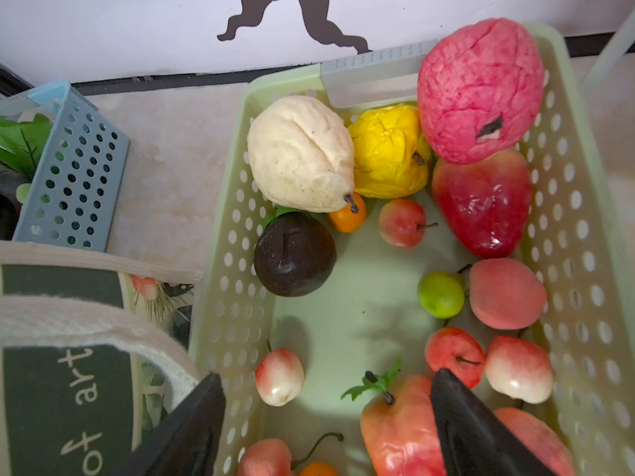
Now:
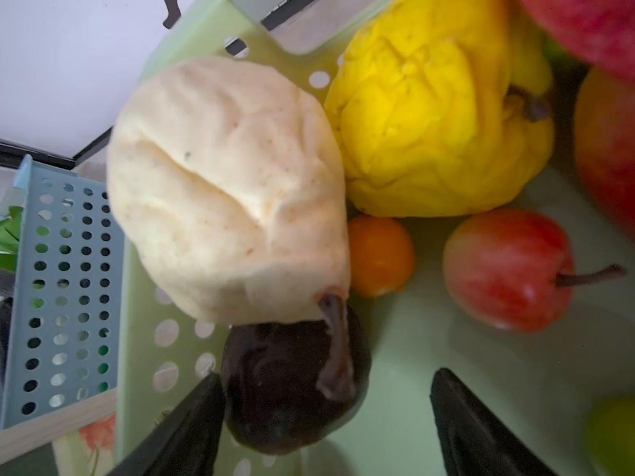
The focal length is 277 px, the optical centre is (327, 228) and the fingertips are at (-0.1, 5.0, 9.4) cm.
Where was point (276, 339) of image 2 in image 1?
[303, 227]
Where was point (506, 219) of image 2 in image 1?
[406, 200]
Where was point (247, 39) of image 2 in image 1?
[317, 93]
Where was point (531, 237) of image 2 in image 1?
[414, 208]
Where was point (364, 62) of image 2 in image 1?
[370, 124]
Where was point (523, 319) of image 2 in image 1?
[407, 237]
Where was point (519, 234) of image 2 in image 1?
[410, 206]
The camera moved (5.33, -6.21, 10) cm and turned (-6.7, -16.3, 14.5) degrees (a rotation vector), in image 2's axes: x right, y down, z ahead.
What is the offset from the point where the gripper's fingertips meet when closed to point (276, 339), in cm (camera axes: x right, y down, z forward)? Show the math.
In image 1: (303, 227)
Lens distortion: small
Without the rotation = (303, 227) rotated by (6.7, 16.3, -14.5) degrees = (378, 190)
Parallax in y = 190 - 339 = -149 px
Pixels from centre = 190 - 228 = -38 px
Depth = (focal length * move down - pixels from centre * move ahead) / parallax = (277 * (-6.21) - (-38) * 10) / (-149) = (-1720.17 - (-380)) / (-149) = -1340.17 / (-149) = 9.0 cm
Right of the camera: about -1.6 cm
Down from the camera: about 3.4 cm
Offset = (right, down, depth) - fingertips = (-1.6, 3.4, 9.0) - (-0.1, 5.0, 9.4) = (-1.5, -1.6, -0.4) cm
Between the fingers? maybe
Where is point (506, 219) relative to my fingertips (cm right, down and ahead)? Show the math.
In image 1: (406, 200)
Lens distortion: small
Without the rotation = (406, 200) rotated by (6.7, 16.3, -14.5) degrees = (488, 128)
Parallax in y = 128 - 219 = -91 px
Pixels from centre = 128 - 228 = -100 px
Depth = (focal length * move down - pixels from centre * move ahead) / parallax = (277 * (-6.21) - (-100) * 10) / (-91) = (-1720.17 - (-1000)) / (-91) = -720.17 / (-91) = 7.9 cm
Right of the camera = (x - centre x) * depth / focal length = (506 - 327) * 7.9 / 277 = 5.1 cm
Down from the camera = (y - centre y) * depth / focal length = (219 - 228) * 7.9 / 277 = -0.3 cm
Offset = (right, down, depth) - fingertips = (5.1, -0.3, 7.9) - (-0.1, 5.0, 9.4) = (5.2, -5.3, -1.5) cm
Between the fingers? no
